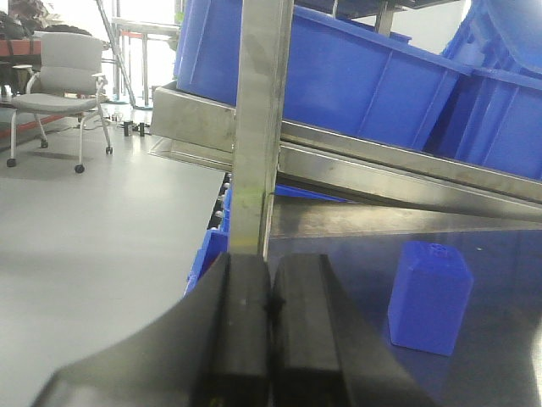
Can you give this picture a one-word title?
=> Workshop
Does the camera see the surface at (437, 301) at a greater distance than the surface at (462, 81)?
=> No.
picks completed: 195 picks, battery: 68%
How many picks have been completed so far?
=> So far, 195 picks have been completed.
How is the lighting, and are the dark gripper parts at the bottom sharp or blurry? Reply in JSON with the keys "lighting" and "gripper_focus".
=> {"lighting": "bright", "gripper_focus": "blurry"}
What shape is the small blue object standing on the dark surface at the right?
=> It is an upright block shape with flat sides, a bit like a small box.
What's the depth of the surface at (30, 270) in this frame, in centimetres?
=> From the viewpoint of this photo, the surface at (30, 270) is 169cm away.
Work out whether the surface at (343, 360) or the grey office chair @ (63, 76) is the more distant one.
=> In terms of distance to the camera, between the surface at (343, 360) and the grey office chair @ (63, 76) the larger belongs to the grey office chair @ (63, 76).
